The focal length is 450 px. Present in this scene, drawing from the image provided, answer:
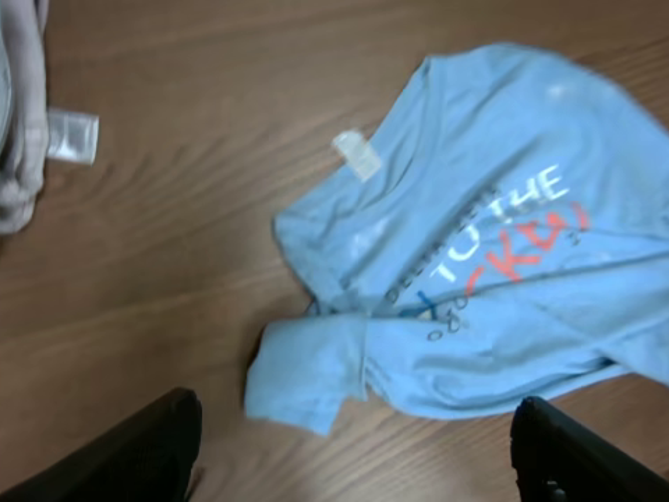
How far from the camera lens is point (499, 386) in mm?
447

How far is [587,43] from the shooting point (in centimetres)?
46.2

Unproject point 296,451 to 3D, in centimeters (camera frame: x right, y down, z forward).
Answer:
(-3.5, 18.5, 41.9)

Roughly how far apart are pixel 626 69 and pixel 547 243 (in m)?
0.213

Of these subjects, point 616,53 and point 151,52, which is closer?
point 151,52

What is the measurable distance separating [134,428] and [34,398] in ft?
1.279

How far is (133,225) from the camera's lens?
0.397 m

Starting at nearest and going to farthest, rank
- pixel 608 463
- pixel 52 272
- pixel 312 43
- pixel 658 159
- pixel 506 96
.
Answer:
pixel 608 463, pixel 52 272, pixel 312 43, pixel 506 96, pixel 658 159

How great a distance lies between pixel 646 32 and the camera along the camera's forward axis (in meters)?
0.473

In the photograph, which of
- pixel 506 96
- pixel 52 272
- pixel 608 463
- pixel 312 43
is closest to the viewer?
pixel 608 463

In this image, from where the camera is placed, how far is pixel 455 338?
0.436 metres

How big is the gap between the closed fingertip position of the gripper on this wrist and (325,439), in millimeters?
358

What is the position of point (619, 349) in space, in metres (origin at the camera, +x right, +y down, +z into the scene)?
(0.305, 0.105, 0.465)

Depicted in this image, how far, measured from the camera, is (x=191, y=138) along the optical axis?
0.403m

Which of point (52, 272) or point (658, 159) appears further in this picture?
point (658, 159)

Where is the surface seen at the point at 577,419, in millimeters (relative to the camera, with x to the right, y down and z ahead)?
(259, 179, 464)

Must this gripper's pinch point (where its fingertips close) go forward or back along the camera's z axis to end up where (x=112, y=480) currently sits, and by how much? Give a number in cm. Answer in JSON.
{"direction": "back", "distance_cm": 3.0}

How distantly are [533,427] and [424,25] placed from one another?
1.430ft

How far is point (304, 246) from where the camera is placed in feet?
1.373

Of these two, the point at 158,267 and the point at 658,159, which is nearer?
the point at 158,267

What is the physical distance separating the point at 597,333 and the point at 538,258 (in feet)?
0.349

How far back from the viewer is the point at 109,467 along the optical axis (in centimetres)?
6.4

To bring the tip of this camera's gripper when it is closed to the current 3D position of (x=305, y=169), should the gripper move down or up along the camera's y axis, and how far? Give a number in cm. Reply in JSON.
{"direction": "up", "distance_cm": 10.9}

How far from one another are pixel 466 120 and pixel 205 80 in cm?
24.8

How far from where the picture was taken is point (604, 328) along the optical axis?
466 mm

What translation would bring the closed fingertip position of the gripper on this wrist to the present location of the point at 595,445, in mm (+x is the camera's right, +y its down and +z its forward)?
(37, -3, -27)

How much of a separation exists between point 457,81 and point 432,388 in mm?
302
